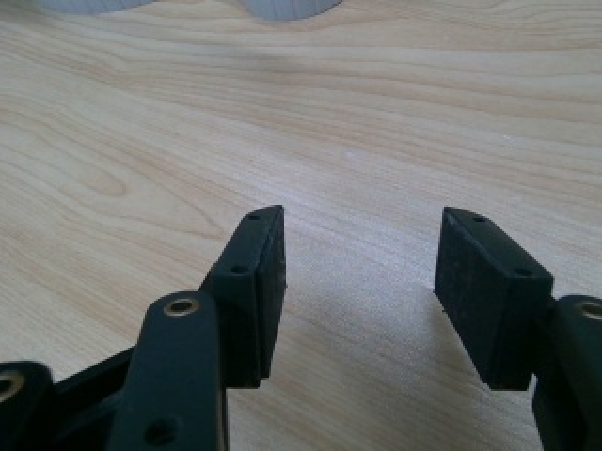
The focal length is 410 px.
Input: how much farther is point (x=283, y=70) compared to point (x=484, y=350)
Answer in millimetres. Return JSON.
Output: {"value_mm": 109}
Input: Point (x=367, y=397) vs point (x=269, y=44), which is nearer the lens? Return JSON.
Output: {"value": "point (x=367, y=397)"}
Input: From the viewpoint of this shot, is point (x=42, y=258) under 72 millimeters away? Return JSON.
Output: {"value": false}
Input: Quick one: depth of point (x=313, y=170), in millimetres? Return JSON.
Output: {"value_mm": 147}
Input: Find the distance between point (x=198, y=34) and the camera. Answer in millimetres. Return JSON.
Output: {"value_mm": 212}
